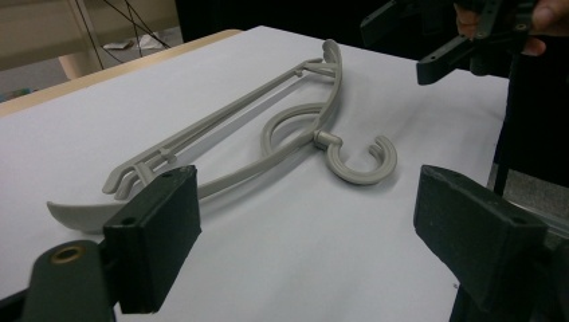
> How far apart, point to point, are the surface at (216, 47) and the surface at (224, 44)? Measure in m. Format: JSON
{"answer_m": 0.021}
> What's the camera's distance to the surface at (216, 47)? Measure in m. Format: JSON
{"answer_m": 0.552}
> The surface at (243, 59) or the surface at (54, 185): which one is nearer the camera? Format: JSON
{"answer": "surface at (54, 185)"}
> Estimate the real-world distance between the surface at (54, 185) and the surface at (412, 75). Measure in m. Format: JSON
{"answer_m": 0.491}
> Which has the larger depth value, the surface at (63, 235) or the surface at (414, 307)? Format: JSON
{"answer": "surface at (63, 235)"}
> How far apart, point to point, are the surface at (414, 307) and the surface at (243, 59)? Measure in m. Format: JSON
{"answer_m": 0.447}
